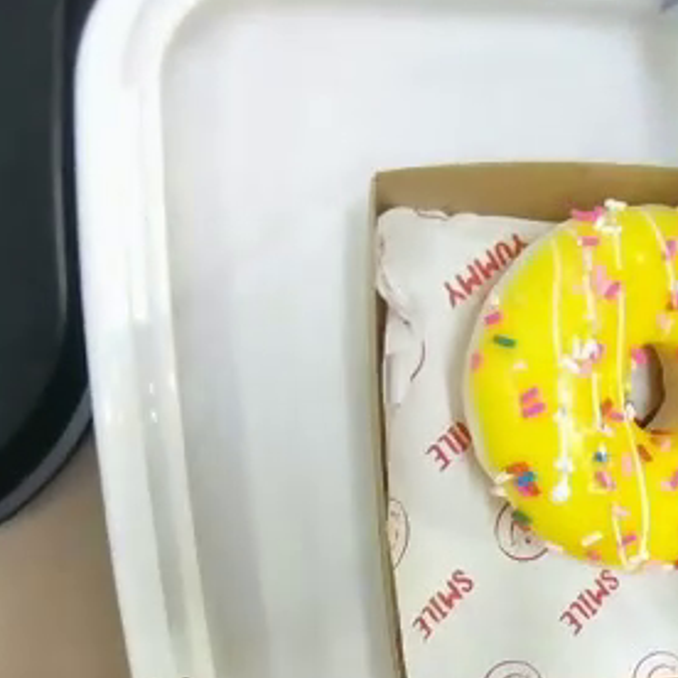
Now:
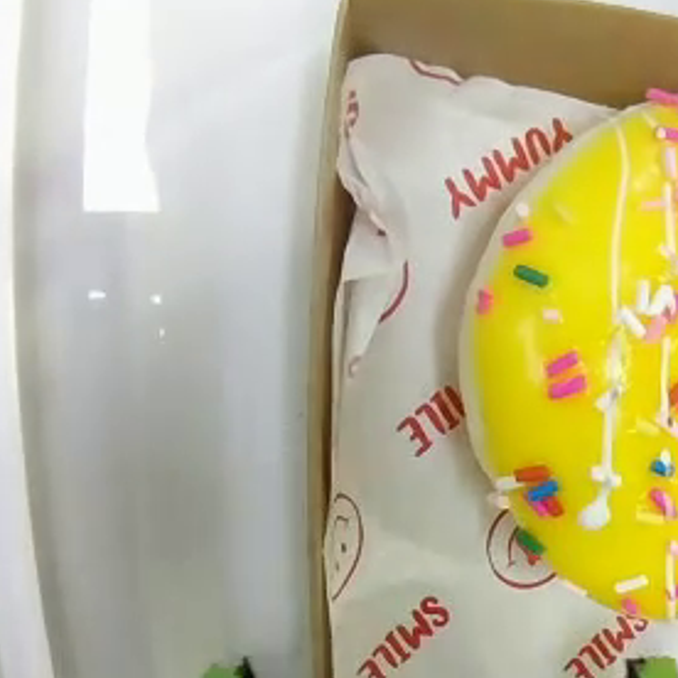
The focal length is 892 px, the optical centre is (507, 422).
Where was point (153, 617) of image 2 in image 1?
[267, 597]
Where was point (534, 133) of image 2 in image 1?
[500, 245]
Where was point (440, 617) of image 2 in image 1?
[467, 585]
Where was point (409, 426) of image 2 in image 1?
[434, 450]
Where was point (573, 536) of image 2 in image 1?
[549, 509]
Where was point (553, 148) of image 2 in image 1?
[515, 253]
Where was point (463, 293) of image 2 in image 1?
[462, 357]
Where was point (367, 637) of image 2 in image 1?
[416, 601]
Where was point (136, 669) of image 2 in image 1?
[256, 637]
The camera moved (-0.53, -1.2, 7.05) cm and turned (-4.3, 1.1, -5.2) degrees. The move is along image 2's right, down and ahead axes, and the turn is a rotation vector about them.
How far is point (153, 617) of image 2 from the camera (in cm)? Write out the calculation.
Same point in image 1: (267, 597)
Lens distortion: too large to triangulate
Depth by eye: about 14.3 cm
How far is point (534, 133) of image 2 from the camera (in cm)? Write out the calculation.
Same point in image 1: (500, 245)
Lens distortion: too large to triangulate
Depth by eye: about 13.9 cm
